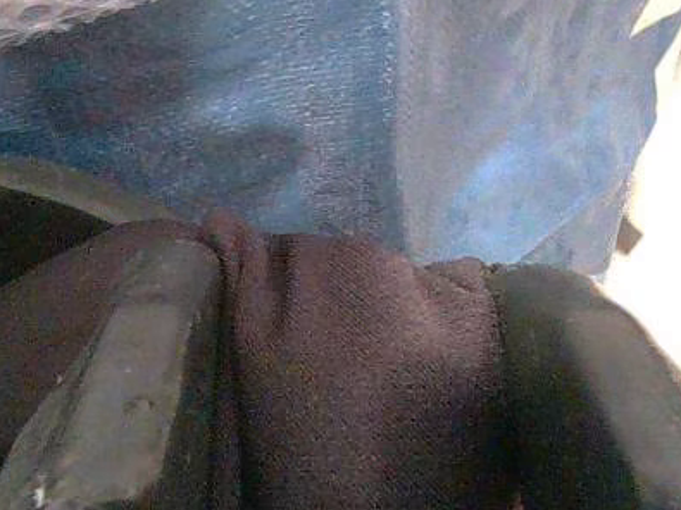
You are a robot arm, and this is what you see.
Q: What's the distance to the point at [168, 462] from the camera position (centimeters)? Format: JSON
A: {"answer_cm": 6.1}
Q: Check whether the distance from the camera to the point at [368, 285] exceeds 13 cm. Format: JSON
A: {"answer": false}
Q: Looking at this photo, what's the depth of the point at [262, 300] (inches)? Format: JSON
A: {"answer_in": 3.5}
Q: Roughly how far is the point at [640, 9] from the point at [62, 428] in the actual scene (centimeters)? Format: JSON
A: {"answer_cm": 39.8}
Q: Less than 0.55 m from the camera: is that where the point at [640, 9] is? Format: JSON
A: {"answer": true}
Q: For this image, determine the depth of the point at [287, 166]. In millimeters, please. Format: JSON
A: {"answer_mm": 259}
